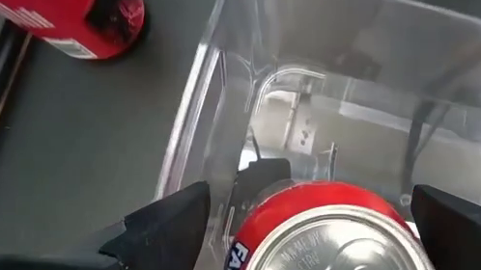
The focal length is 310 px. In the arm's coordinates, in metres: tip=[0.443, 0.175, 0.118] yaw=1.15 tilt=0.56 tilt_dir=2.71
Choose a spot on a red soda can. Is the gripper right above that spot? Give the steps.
Red soda can: pixel (329, 258)
Spot straight below the gripper: (313, 198)
Offset right in the picture ~ 0.001 m
Offset up in the picture ~ -0.016 m
Picture right, in the arm's axes = (cos(yaw), sin(yaw)) = (cos(1.15), sin(1.15)) = (0.408, 0.913)
Picture up, in the arm's axes = (-sin(yaw), cos(yaw)) = (-0.913, 0.408)
Move = offset right * picture right + offset up * picture up = 0.001 * (0.408, 0.913) + (-0.016) * (-0.913, 0.408) = (0.015, -0.006) m
Target = tip + move = (0.443, 0.175) + (0.015, -0.006) = (0.458, 0.169) m
Length of the move = sqrt(0.015**2 + (-0.006)**2) = 0.016 m
Lined up (within 0.02 m)? 0.016 < 0.02, so yes
